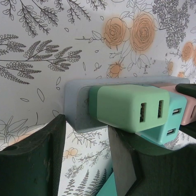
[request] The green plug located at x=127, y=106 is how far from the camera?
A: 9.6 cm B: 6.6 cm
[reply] A
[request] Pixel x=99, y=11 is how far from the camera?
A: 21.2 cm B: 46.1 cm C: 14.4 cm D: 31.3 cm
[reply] C
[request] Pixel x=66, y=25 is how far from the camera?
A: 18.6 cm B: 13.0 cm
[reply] B
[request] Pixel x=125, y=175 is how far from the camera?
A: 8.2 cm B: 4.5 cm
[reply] A
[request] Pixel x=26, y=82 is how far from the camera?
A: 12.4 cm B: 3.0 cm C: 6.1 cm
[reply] A
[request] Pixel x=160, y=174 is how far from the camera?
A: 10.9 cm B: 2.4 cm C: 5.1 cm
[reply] C
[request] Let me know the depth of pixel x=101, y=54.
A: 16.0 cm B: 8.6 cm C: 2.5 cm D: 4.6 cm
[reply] A
